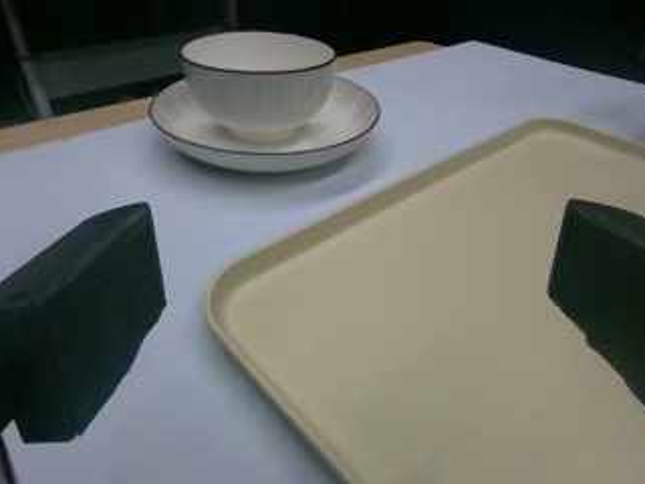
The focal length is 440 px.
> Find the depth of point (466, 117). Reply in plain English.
About 0.435 metres from the camera.
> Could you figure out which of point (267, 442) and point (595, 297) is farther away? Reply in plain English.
It's point (267, 442).
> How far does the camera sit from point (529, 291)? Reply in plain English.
Roughly 0.237 metres from the viewpoint.
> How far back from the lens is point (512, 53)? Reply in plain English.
0.638 metres, roughly.
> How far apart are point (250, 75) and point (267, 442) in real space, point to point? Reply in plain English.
Around 0.222 metres, point to point.
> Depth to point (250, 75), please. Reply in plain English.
0.286 metres.
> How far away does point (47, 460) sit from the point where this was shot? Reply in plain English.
It's roughly 0.157 metres from the lens.
